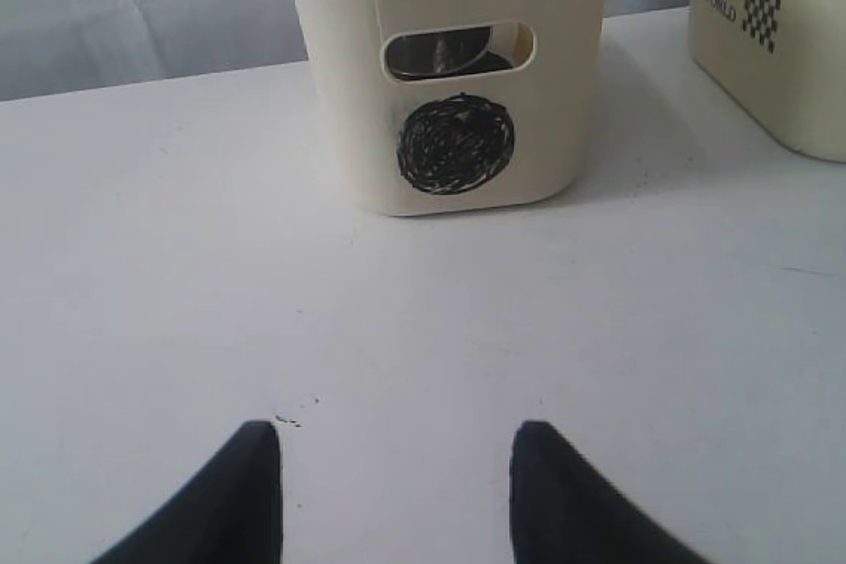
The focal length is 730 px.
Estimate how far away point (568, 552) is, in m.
0.102
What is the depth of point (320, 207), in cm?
47.8
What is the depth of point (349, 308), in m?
0.390
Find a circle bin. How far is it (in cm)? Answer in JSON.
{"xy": [489, 136], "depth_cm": 40.7}
